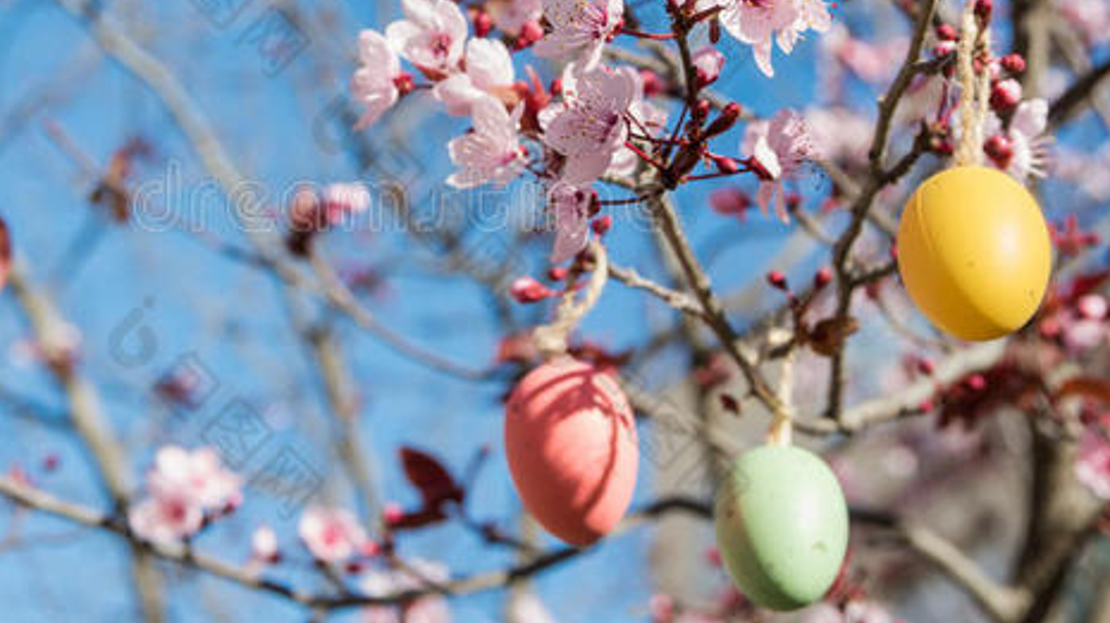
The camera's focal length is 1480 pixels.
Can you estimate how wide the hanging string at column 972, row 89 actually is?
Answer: 0.5 centimetres
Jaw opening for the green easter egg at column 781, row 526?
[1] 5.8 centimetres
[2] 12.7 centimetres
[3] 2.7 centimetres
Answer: [3]
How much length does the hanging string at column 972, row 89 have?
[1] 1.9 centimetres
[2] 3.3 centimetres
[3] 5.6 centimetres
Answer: [2]
